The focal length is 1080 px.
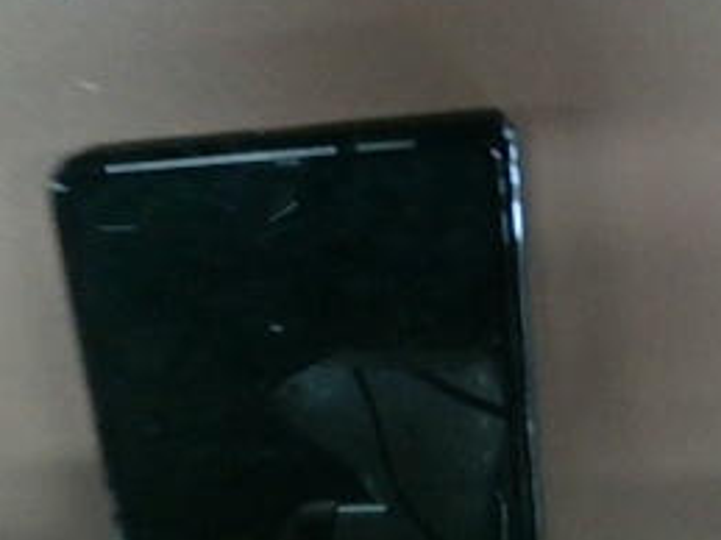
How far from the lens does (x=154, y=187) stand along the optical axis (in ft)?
0.504

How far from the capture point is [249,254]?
155mm

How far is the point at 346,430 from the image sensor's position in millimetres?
161

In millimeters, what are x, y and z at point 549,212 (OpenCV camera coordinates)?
(31, -9, 172)

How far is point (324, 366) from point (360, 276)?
1.5 centimetres

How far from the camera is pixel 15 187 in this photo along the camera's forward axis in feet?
0.576

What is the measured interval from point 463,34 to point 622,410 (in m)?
0.069

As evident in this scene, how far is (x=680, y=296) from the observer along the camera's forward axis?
0.573 ft

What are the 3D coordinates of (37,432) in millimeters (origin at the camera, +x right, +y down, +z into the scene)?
(-55, 28, 189)

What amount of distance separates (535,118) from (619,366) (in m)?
0.045

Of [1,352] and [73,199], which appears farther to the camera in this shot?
[1,352]

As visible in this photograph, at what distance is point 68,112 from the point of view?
171 mm

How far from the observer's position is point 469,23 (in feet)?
0.535

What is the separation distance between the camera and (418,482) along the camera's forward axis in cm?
16.2

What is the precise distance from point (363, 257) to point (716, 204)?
60mm

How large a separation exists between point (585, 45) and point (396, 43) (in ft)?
0.095

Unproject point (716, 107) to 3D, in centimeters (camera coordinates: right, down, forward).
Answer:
(5.6, -2.6, 16.4)

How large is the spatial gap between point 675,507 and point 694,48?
0.264 ft

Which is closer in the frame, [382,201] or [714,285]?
[382,201]

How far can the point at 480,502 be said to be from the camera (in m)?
0.162
